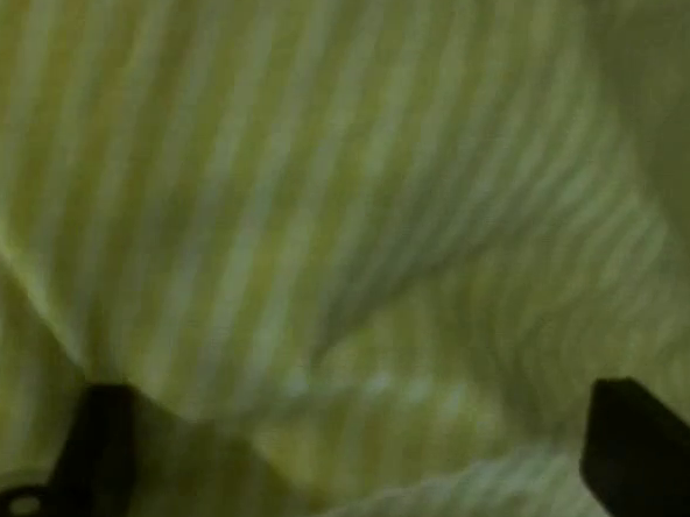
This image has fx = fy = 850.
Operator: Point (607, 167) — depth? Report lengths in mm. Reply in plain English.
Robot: From the look of it, point (607, 167) is 173 mm from the camera.
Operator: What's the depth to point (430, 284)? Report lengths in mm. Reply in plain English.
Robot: The distance between the lens and point (430, 284) is 160 mm.
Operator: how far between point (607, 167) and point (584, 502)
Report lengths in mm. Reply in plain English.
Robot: Point (607, 167) and point (584, 502) sit about 72 mm from each other.
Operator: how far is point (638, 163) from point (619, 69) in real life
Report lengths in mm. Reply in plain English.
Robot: The direct distance between point (619, 69) and point (638, 163) works out to 19 mm.
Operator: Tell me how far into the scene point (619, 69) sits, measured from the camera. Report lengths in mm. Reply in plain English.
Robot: From the lens, point (619, 69) is about 181 mm away.
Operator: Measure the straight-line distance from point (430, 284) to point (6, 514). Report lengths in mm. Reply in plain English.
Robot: The vector from point (430, 284) to point (6, 514) has a length of 86 mm.
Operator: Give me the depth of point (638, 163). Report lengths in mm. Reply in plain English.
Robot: Point (638, 163) appears at a camera distance of 183 mm.
